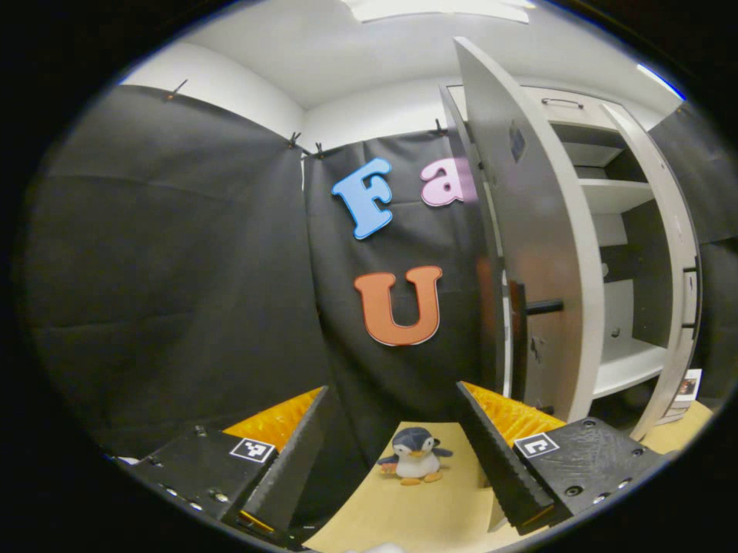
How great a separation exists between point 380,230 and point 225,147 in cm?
65.2

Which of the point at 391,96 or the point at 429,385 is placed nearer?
the point at 429,385

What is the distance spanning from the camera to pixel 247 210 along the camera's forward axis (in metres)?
0.651

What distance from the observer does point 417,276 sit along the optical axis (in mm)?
875

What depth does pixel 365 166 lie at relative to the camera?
35.42 inches

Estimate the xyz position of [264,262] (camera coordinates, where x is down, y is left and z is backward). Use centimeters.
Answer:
(-4.9, 32.0, -70.0)

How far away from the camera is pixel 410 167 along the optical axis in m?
0.874

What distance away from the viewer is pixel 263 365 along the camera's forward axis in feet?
2.075

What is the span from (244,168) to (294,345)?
663mm

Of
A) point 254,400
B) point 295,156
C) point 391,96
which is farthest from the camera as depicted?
point 391,96

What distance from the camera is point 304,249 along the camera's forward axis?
86.1 cm

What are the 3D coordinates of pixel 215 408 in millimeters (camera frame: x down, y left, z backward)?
(384, 416, -463)

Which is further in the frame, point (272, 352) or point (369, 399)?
point (369, 399)

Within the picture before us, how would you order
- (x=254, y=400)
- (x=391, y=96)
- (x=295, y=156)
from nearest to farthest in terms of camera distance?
(x=254, y=400) → (x=295, y=156) → (x=391, y=96)

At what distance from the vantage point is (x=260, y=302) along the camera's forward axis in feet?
2.197

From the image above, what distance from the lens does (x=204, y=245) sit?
528 millimetres

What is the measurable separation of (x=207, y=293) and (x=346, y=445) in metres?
0.870

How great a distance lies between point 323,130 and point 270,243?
916 mm

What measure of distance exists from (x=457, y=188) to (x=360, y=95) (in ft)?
3.415

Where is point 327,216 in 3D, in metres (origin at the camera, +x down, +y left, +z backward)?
(-0.263, 0.164, -0.927)

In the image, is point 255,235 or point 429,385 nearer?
point 255,235

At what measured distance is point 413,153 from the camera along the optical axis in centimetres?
87.6

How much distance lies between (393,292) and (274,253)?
0.445 metres
